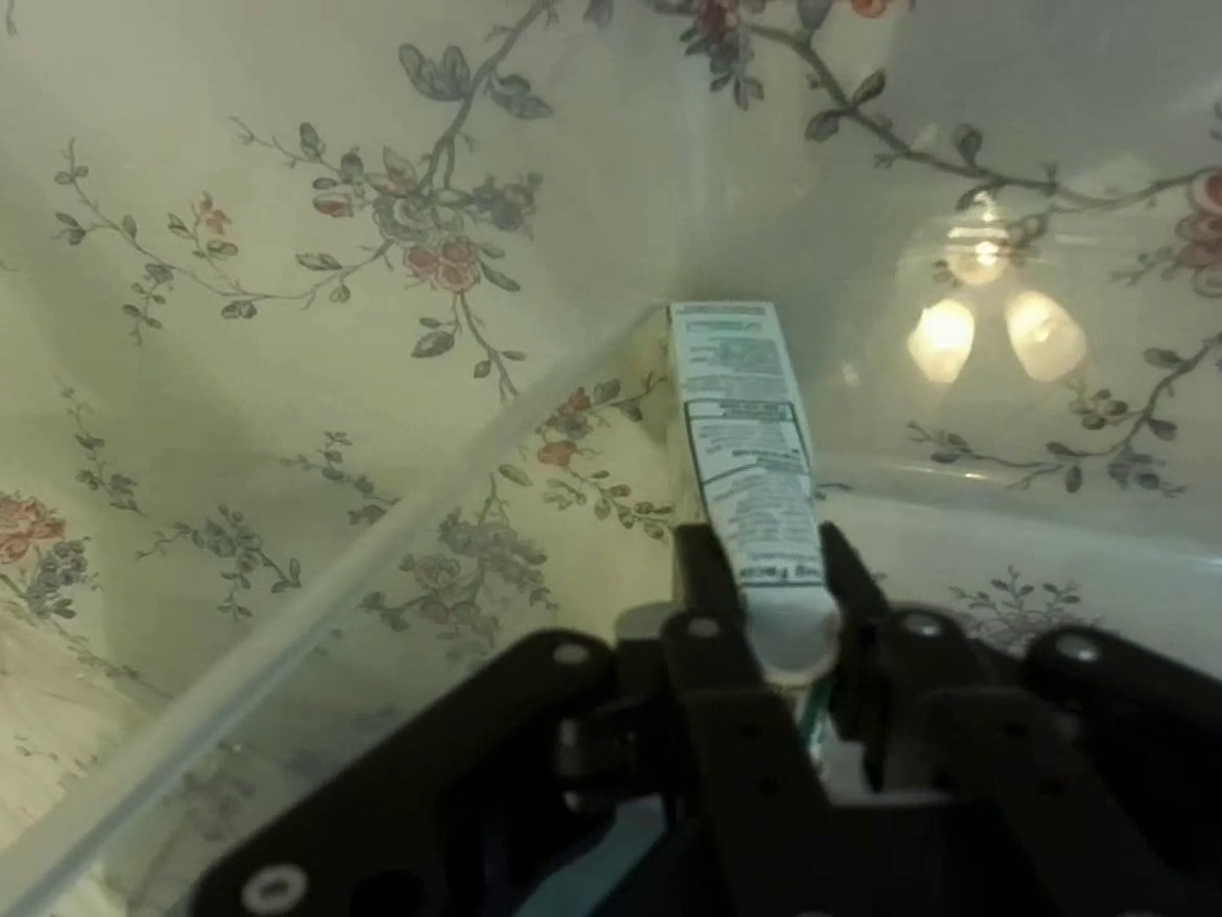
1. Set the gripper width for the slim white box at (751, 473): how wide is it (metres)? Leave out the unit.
0.019
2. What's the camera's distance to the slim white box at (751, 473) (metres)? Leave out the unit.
0.160
